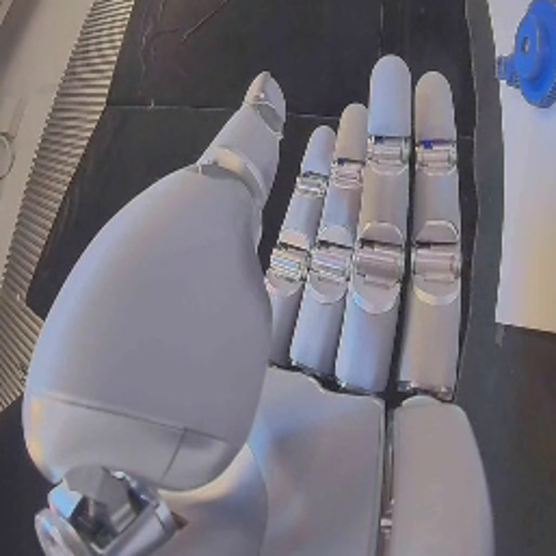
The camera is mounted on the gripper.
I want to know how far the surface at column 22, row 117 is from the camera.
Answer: 1258 mm
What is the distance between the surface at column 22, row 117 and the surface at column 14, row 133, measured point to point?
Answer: 99 mm
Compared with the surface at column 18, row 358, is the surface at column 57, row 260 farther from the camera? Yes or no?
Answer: No
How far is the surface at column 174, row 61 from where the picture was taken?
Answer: 871 mm
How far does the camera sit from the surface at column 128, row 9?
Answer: 1054 mm
